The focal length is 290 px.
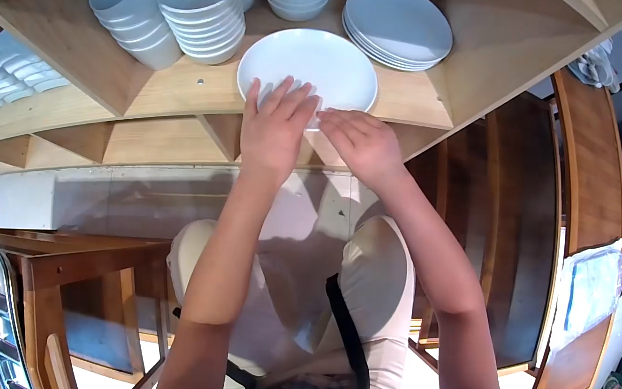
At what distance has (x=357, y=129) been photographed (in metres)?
0.334

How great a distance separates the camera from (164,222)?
0.798 metres

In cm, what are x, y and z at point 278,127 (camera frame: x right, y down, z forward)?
(-3.7, -7.7, 32.2)

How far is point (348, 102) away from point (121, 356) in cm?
55.6

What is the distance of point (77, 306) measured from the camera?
1.185 feet

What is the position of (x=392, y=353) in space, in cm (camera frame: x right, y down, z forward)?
(16.6, 31.1, 49.0)

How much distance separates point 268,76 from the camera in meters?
0.390

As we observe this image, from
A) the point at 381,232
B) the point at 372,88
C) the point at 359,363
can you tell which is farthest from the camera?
the point at 381,232

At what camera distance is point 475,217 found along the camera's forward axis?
2.169ft

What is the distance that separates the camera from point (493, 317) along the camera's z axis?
1.406ft

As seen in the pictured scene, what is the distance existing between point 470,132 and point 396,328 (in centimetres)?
55.3

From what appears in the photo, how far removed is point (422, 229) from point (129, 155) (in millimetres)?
816

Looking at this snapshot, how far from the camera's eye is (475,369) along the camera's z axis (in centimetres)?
24.1

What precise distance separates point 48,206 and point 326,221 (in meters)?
1.073

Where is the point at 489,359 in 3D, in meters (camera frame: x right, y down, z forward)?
(0.218, 0.193, 0.253)

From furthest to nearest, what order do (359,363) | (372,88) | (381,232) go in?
(381,232) → (359,363) → (372,88)

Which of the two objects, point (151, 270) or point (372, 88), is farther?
point (151, 270)

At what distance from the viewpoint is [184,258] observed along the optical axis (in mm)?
390

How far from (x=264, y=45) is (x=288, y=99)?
11.4 cm

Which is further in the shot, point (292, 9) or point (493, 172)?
point (493, 172)

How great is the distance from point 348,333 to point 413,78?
48.4cm

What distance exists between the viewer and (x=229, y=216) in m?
0.341

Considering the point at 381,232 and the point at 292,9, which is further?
the point at 381,232
